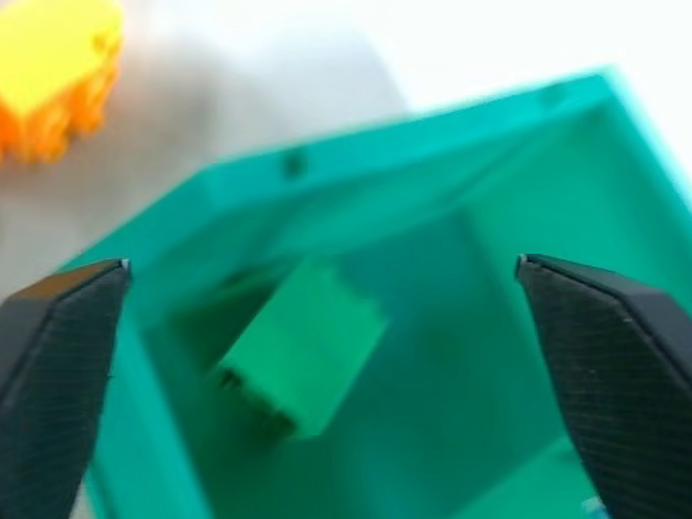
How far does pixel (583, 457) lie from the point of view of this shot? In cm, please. I'd estimate 8.8 centimeters.
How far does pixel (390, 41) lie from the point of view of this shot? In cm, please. I'd estimate 26.3 centimeters.
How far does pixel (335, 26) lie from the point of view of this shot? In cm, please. I'd estimate 25.1 centimeters.
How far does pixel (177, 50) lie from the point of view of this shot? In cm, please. I'd estimate 21.4 centimeters.
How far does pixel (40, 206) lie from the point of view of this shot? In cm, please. I'd estimate 16.9 centimeters.
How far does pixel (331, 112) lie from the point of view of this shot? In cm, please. I'd estimate 23.5 centimeters.
